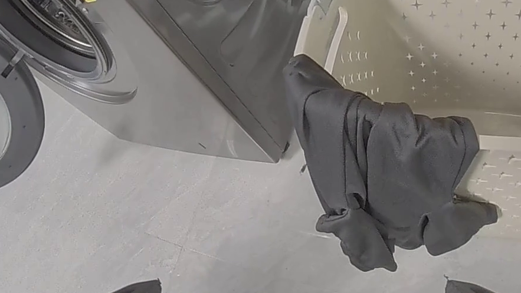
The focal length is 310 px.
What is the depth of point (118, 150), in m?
0.905
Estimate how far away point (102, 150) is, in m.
0.940
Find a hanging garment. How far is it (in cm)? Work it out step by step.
Position in the image: (384, 173)
Endpoints: (308, 171), (476, 133)
Apparent size = √((476 - 308)² + (171 - 133)²) = 172 px
Physical size ≈ 14.1 cm
Distance = focal length × physical size / apparent size = 310 × 14.1 / 172 = 25.4 cm
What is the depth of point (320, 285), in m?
0.487
